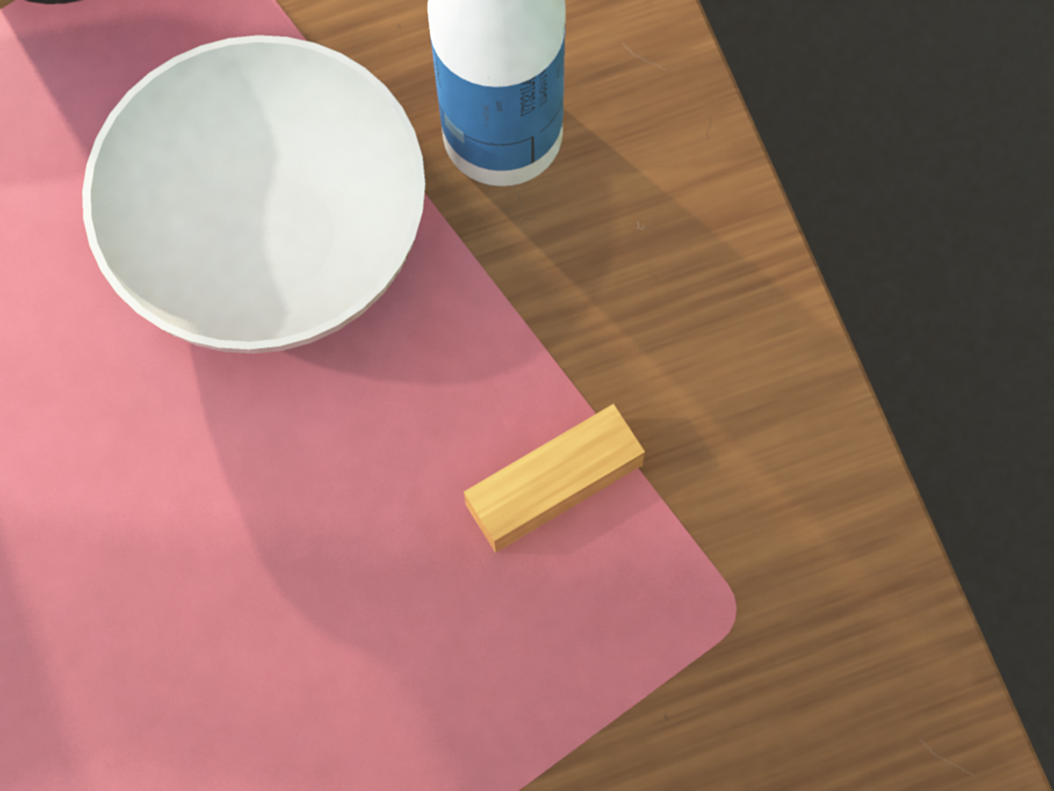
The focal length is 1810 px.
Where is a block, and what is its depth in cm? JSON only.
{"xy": [554, 477], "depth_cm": 70.9}
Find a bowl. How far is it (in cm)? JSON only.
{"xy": [254, 193], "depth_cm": 76.5}
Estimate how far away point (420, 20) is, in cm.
79.5
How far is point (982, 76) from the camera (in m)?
1.555
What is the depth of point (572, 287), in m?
0.756
